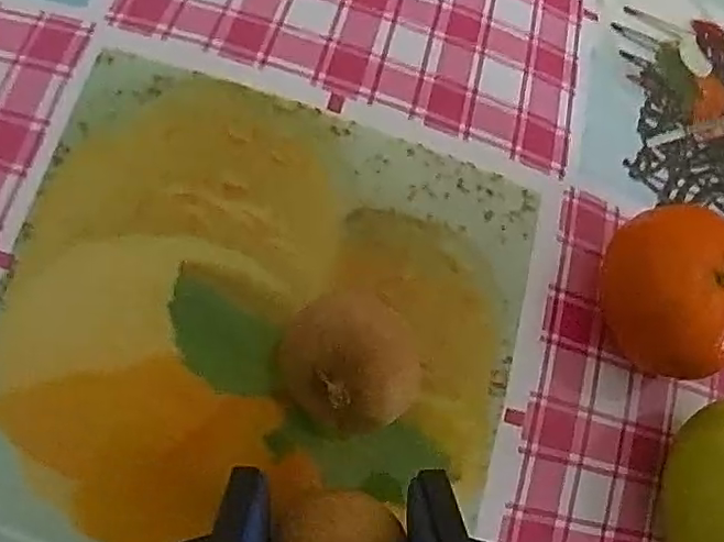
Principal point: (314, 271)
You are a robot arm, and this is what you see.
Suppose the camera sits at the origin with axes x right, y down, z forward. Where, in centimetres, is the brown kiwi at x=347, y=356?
(0.3, 0.8, 11.7)
